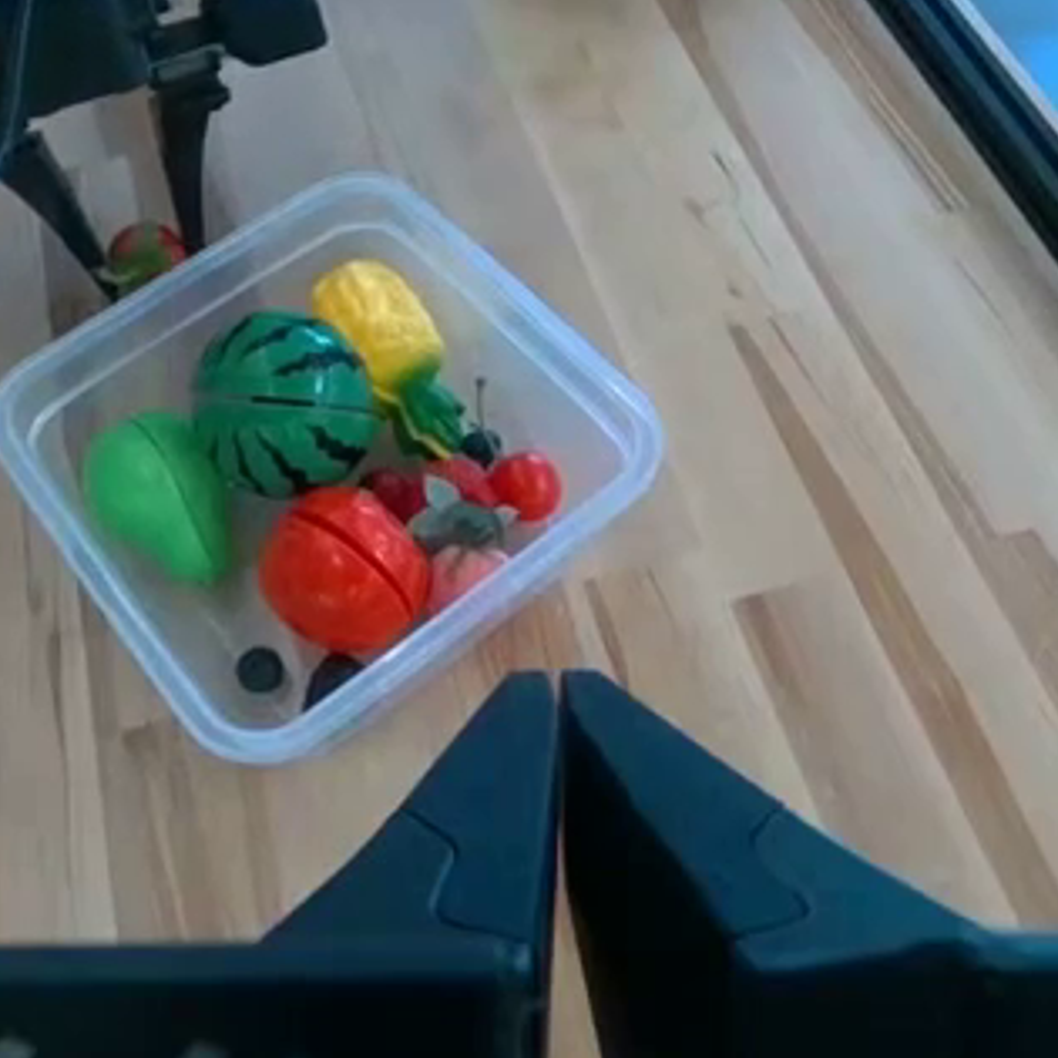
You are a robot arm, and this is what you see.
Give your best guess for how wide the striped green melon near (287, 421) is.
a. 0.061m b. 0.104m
a.
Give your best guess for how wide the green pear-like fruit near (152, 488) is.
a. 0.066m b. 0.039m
b.
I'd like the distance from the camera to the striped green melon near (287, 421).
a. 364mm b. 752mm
a.
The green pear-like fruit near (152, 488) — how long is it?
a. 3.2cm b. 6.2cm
b.
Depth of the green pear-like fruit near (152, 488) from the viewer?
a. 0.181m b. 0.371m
b.
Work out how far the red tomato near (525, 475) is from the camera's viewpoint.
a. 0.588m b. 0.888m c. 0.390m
c.
